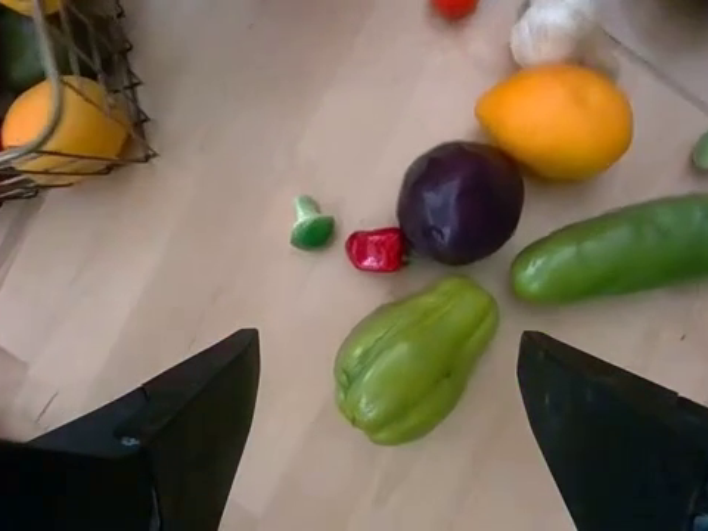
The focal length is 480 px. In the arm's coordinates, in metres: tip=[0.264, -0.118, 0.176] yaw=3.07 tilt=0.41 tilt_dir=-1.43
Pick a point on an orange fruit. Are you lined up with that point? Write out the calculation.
Orange fruit: pixel (556, 121)
Spot straight below the gripper: (375, 320)
Offset right in the image ≈ 0.090 m
Offset up in the image ≈ 0.098 m
Image right, in the arm's axes = (cos(yaw), sin(yaw)) = (cos(3.07), sin(3.07)) = (-0.997, 0.072)
Image up, in the arm's axes = (-sin(yaw), cos(yaw)) = (-0.072, -0.997)
Move = offset right × image right + offset up × image up = 0.090 × (-0.997, 0.072) + 0.098 × (-0.072, -0.997) = (-0.097, -0.091) m
Target = tip + move = (0.264, -0.118) + (-0.097, -0.091) = (0.167, -0.209) m
Length of the move = √((-0.097)² + (-0.091)²) = 0.133 m
Lined up (within 0.02 m)? 0.133 ≥ 0.02, so no
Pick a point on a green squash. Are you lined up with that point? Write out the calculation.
Green squash: pixel (415, 359)
Spot straight below the gripper: (375, 320)
Offset right in the image ≈ 0.019 m
Offset up in the image ≈ -0.019 m
Image right, in the arm's axes = (cos(yaw), sin(yaw)) = (cos(3.07), sin(3.07)) = (-0.997, 0.072)
Image up, in the arm's axes = (-sin(yaw), cos(yaw)) = (-0.072, -0.997)
Move = offset right × image right + offset up × image up = 0.019 × (-0.997, 0.072) + (-0.019) × (-0.072, -0.997) = (-0.018, 0.020) m
Target = tip + move = (0.264, -0.118) + (-0.018, 0.020) = (0.246, -0.098) m
Length of the move = √((-0.018)² + 0.020²) = 0.027 m
Lined up (within 0.02 m)? 0.027 ≥ 0.02, so no
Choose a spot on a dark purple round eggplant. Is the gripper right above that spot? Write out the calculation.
Dark purple round eggplant: pixel (459, 199)
Spot straight below the gripper: (375, 320)
Offset right in the image ≈ 0.043 m
Offset up in the image ≈ 0.060 m
Image right, in the arm's axes = (cos(yaw), sin(yaw)) = (cos(3.07), sin(3.07)) = (-0.997, 0.072)
Image up, in the arm's axes = (-sin(yaw), cos(yaw)) = (-0.072, -0.997)
Move = offset right × image right + offset up × image up = 0.043 × (-0.997, 0.072) + 0.060 × (-0.072, -0.997) = (-0.047, -0.057) m
Target = tip + move = (0.264, -0.118) + (-0.047, -0.057) = (0.217, -0.175) m
Length of the move = √((-0.047)² + (-0.057)²) = 0.074 m
Lined up (within 0.02 m)? 0.074 ≥ 0.02, so no
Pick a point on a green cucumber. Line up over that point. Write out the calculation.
Green cucumber: pixel (660, 245)
Spot straight below the gripper: (375, 320)
Offset right in the image ≈ 0.143 m
Offset up in the image ≈ 0.037 m
Image right, in the arm's axes = (cos(yaw), sin(yaw)) = (cos(3.07), sin(3.07)) = (-0.997, 0.072)
Image up, in the arm's axes = (-sin(yaw), cos(yaw)) = (-0.072, -0.997)
Move = offset right × image right + offset up × image up = 0.143 × (-0.997, 0.072) + 0.037 × (-0.072, -0.997) = (-0.145, -0.027) m
Target = tip + move = (0.264, -0.118) + (-0.145, -0.027) = (0.119, -0.145) m
Length of the move = √((-0.145)² + (-0.027)²) = 0.147 m
Lined up before moving (within 0.02 m)? 0.147 ≥ 0.02, so no
